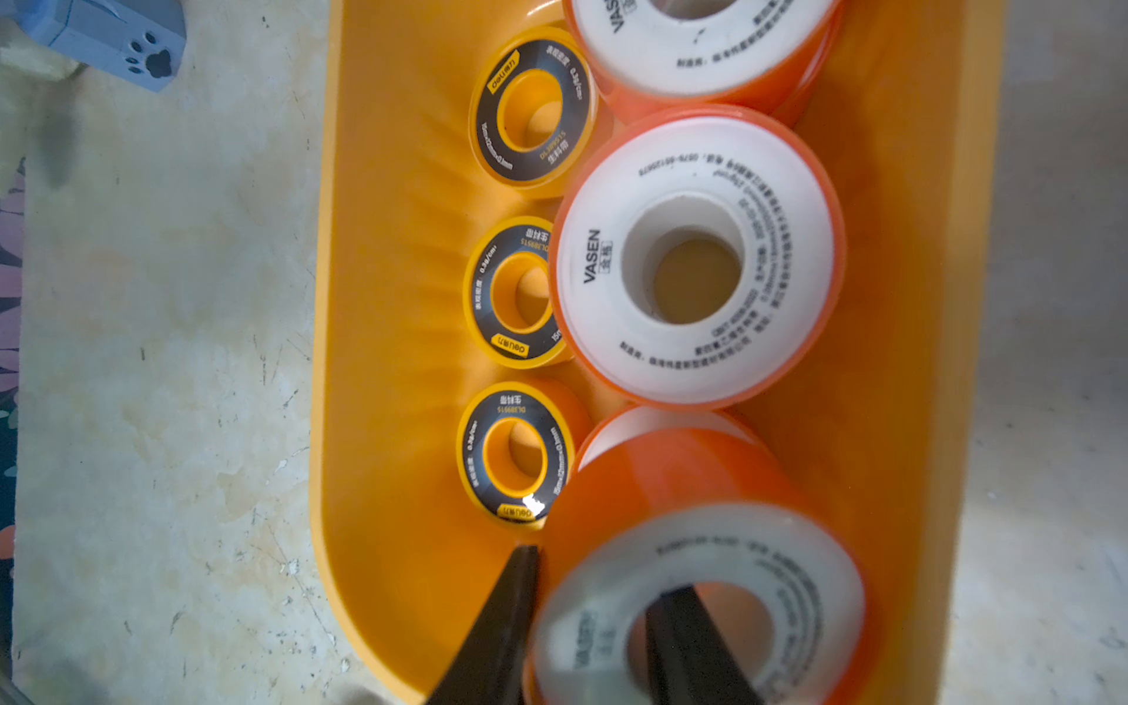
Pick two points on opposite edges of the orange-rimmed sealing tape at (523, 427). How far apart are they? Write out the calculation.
True size ≈ 5.1 cm
Edge pixels: (489, 512), (543, 380)
Size in pixels = sqrt((543 - 489)^2 + (512 - 380)^2) = 143 px
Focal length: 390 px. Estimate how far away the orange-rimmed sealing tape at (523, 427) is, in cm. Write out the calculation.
Depth = focal length * true size / size in pixels = 390 * 5.1 / 143 = 13.9 cm
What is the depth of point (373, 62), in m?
0.127
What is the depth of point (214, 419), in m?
0.252
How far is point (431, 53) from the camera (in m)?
0.143
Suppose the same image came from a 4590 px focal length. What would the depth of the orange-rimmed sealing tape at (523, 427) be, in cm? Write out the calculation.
Depth = focal length * true size / size in pixels = 4590 * 5.1 / 143 = 163.7 cm
